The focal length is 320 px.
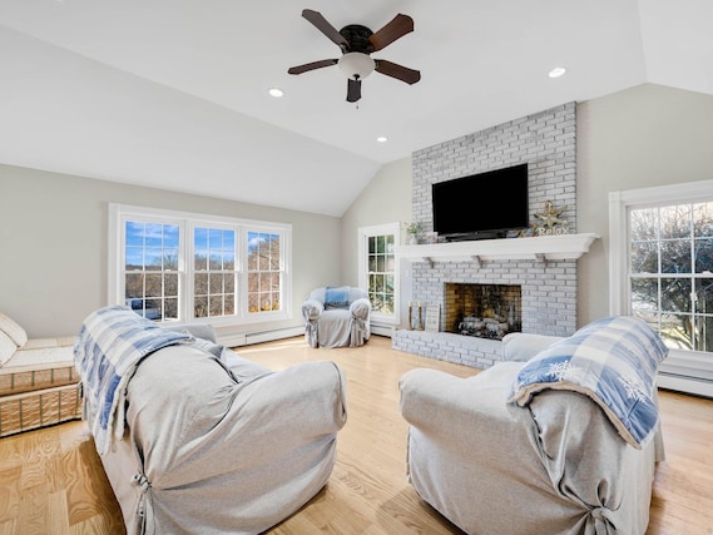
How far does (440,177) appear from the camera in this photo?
4.81 metres

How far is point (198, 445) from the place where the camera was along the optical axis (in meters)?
1.25

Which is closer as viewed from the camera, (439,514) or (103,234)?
(439,514)

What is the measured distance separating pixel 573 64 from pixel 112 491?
4.70m

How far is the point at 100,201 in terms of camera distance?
13.6ft

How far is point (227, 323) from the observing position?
511 centimetres

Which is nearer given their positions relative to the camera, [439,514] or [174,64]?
[439,514]

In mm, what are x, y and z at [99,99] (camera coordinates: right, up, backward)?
(-2466, 1623, -3249)

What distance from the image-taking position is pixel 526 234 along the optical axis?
390cm

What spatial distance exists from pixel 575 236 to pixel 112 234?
17.9ft

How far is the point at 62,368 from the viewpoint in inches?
108

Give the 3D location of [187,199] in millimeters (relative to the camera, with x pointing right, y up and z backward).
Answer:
(-2434, 983, -4816)

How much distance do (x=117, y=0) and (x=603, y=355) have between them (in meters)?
3.46

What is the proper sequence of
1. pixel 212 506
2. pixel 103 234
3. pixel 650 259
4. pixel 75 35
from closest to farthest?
pixel 212 506, pixel 75 35, pixel 650 259, pixel 103 234

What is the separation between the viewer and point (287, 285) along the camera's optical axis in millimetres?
5937

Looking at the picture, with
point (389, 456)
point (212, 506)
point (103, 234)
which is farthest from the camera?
point (103, 234)

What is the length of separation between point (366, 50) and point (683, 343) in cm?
402

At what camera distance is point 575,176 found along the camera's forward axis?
358cm

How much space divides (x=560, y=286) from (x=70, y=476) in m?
4.53

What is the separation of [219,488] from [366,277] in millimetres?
4971

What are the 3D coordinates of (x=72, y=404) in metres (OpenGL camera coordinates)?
(-2.32, -1.12, -2.77)

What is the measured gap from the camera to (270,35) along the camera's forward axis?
255cm

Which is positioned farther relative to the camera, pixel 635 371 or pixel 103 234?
pixel 103 234
